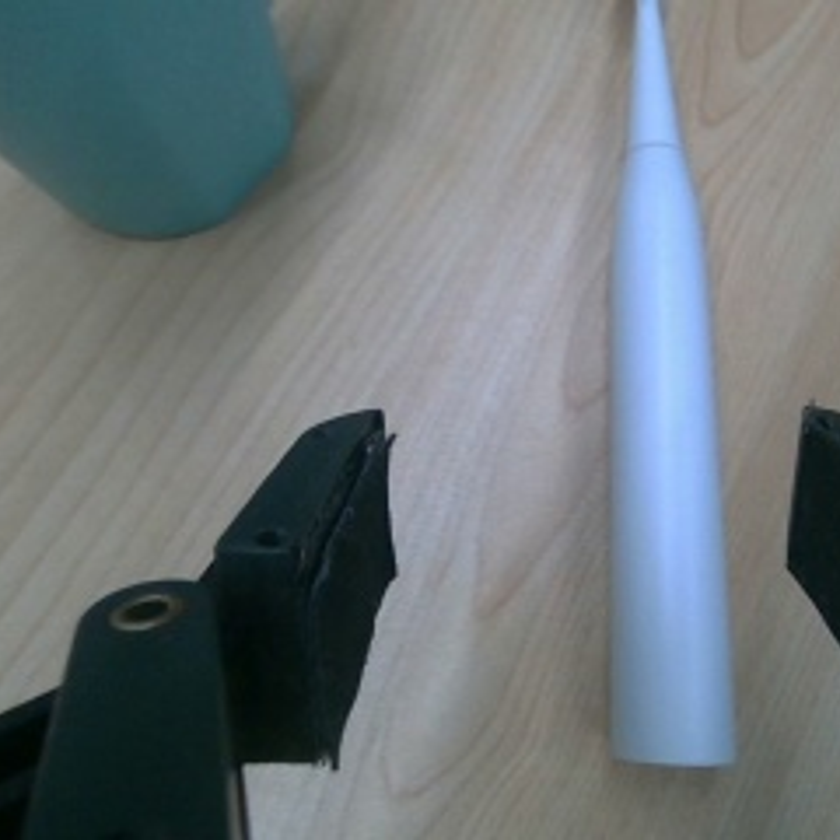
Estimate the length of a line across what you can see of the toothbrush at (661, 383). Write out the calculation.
Real size ≈ 2.3 cm
Edges: (615, 386), (713, 381)
Size in the image = √((713 − 615)² + (386 − 381)²) = 98 px
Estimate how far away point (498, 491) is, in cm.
18.6
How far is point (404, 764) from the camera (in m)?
0.166
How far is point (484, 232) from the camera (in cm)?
20.9
